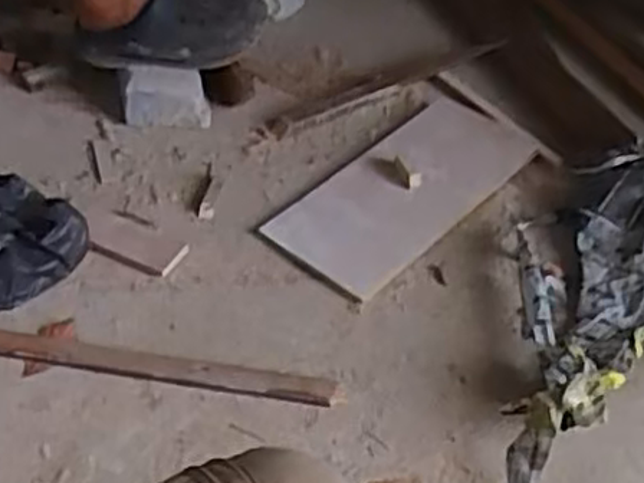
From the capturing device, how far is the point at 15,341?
1.02 m

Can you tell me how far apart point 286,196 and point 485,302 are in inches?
12.41

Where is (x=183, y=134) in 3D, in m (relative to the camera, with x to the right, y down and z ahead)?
(-0.198, -0.153, 1.304)

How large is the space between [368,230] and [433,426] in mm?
298

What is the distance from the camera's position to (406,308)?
1.11 meters

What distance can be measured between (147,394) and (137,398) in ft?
0.04

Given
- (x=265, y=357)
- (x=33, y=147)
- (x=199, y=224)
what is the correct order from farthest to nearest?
(x=33, y=147) → (x=199, y=224) → (x=265, y=357)

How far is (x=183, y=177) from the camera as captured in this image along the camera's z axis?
1.26 meters

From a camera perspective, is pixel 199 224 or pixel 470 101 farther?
pixel 470 101

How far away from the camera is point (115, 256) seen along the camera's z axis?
111.8 cm

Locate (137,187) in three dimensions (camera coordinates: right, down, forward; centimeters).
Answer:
(-24.6, -7.2, 121.5)

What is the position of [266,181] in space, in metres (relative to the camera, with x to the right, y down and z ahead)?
(-0.076, -0.082, 1.254)

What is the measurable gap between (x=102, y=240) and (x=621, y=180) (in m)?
0.69

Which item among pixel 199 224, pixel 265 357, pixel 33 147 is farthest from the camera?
pixel 33 147

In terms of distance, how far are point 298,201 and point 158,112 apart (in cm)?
26.3

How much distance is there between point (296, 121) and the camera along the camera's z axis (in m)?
1.34

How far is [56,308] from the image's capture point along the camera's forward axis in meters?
1.07

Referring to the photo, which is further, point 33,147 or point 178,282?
point 33,147

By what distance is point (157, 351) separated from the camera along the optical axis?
103.2cm

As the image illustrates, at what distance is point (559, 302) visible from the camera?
1.13 m

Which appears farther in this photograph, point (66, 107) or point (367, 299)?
point (66, 107)

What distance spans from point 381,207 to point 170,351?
0.35 meters

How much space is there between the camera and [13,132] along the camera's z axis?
132.4 centimetres
